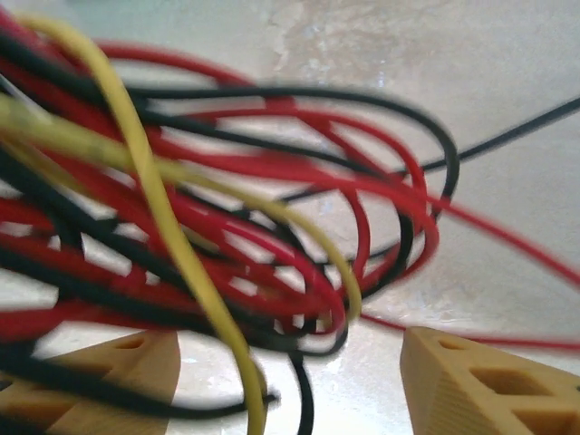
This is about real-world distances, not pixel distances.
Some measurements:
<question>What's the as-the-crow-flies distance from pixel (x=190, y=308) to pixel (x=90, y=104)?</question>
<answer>Approx. 1.6 inches</answer>
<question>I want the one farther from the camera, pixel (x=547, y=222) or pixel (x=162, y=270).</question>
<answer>Pixel (x=547, y=222)</answer>
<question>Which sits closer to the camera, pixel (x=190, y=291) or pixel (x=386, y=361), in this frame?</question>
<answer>Pixel (x=190, y=291)</answer>
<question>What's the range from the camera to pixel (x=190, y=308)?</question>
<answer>Approx. 2.8 inches</answer>
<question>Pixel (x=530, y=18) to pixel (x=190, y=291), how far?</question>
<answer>Approx. 8.3 inches</answer>
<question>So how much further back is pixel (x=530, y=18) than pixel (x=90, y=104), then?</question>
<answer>Approx. 4.5 inches</answer>
